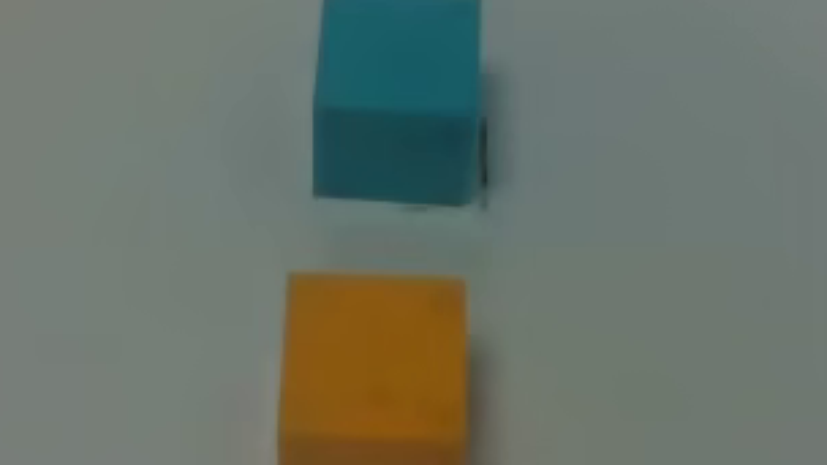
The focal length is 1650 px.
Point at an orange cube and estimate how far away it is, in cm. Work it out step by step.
Location: (376, 387)
Endpoints: (282, 388), (470, 396)
Apparent size = √((470 - 282)² + (396 - 388)²) = 188 px
Physical size ≈ 4.0 cm
Distance from the camera = focal length · physical size / apparent size = 1650 · 4.0 / 188 = 35.1 cm
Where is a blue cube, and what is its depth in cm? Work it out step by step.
Location: (401, 91)
Endpoints: (314, 93), (482, 93)
Apparent size = 482 - 314 = 168 px
Physical size ≈ 4.1 cm
Distance from the camera = focal length · physical size / apparent size = 1650 · 4.1 / 168 = 40.3 cm
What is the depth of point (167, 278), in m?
0.41
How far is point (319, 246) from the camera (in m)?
0.42
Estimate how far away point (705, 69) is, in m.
0.46
